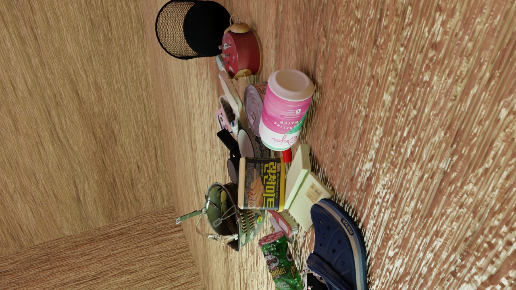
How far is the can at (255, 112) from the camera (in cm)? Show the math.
Endpoints: (264, 81), (256, 135)
Actual size ≈ 13.4 cm
Size in pixels = √((264 − 256)² + (135 − 81)²) = 55 px
Focal length ≈ 370 px
Distance from the camera = focal length × actual size ÷ size in pixels = 370 × 13.4 ÷ 55 = 90.1 cm
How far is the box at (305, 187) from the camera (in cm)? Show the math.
Endpoints: (306, 144), (306, 231)
Actual size ≈ 19.2 cm
Size in pixels = 231 − 144 = 87 px
Distance from the camera = focal length × actual size ÷ size in pixels = 370 × 19.2 ÷ 87 = 81.7 cm
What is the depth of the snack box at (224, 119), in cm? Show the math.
Endpoints: (218, 108), (230, 133)
Actual size ≈ 9.0 cm
Size in pixels = √((230 − 218)² + (133 − 108)²) = 28 px
Distance from the camera = focal length × actual size ÷ size in pixels = 370 × 9.0 ÷ 28 = 118.9 cm
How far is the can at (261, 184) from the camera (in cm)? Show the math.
Endpoints: (261, 158), (261, 209)
Actual size ≈ 12.5 cm
Size in pixels = 209 − 158 = 51 px
Distance from the camera = focal length × actual size ÷ size in pixels = 370 × 12.5 ÷ 51 = 90.7 cm
